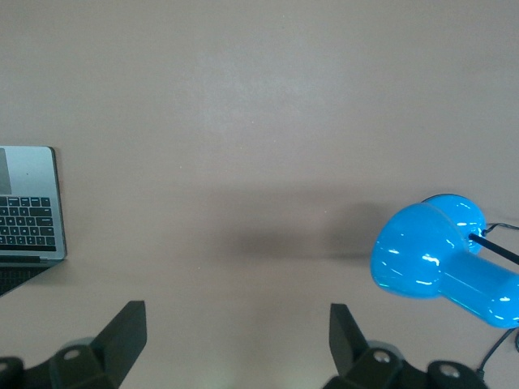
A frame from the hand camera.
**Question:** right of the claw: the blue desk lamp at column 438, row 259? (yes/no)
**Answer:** yes

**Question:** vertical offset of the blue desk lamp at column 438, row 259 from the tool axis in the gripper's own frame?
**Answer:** 2.1 cm down.

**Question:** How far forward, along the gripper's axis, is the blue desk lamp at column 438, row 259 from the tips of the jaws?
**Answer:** Approx. 14.3 cm.

